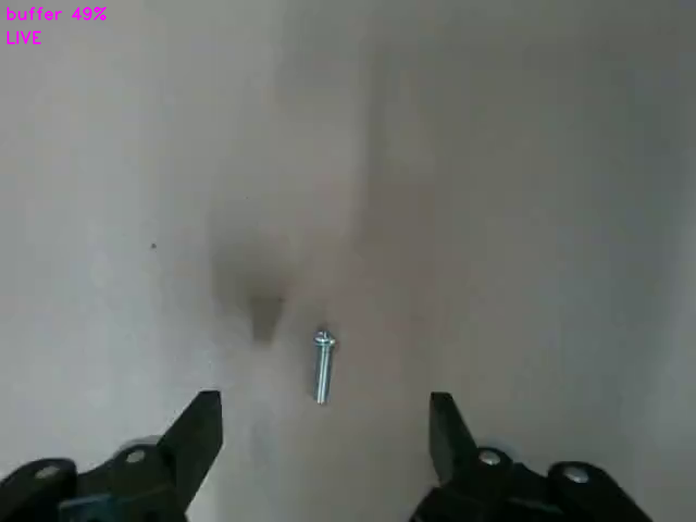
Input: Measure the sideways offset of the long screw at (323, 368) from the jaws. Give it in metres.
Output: 0.004 m to the left.
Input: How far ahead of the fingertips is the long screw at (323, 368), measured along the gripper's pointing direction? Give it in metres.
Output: Roughly 0.030 m.
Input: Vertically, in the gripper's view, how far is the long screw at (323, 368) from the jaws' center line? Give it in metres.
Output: 0.003 m up.
